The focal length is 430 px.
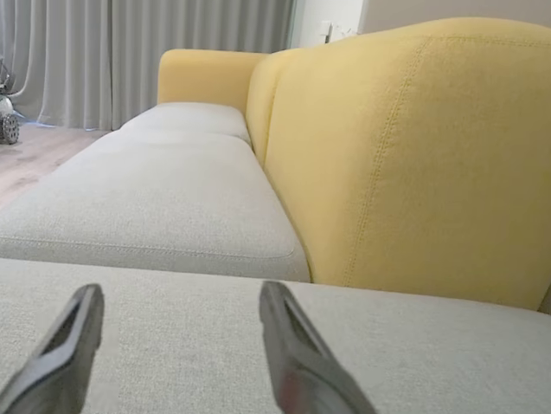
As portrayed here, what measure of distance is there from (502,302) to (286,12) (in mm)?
3345

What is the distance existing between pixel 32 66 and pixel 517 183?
12.670 feet

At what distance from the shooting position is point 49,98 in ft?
11.573

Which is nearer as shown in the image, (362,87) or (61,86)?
(362,87)

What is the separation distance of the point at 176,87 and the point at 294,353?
2938 millimetres

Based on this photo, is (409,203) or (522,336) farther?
(409,203)

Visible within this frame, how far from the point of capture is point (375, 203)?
61.4cm

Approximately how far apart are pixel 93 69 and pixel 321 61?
3.096 meters

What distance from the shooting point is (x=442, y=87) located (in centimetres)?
57.5

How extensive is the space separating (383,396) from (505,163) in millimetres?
386

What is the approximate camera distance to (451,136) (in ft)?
1.915

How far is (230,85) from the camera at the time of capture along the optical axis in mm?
2806

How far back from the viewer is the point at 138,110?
3.635 metres

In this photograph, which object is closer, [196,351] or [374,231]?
[196,351]

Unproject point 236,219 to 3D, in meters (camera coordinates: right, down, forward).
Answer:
(-0.066, 0.021, 0.737)

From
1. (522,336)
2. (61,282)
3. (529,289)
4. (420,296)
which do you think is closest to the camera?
(61,282)

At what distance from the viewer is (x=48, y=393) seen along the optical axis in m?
0.067

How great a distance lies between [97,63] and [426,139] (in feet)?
11.582

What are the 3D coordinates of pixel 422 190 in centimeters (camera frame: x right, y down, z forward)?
(17.9, -1.8, 60.0)

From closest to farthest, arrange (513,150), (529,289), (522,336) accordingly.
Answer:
(522,336) → (513,150) → (529,289)

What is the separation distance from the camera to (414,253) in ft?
2.053

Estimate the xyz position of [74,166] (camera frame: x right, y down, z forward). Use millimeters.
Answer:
(-455, -97, 929)

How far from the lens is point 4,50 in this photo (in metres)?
3.378
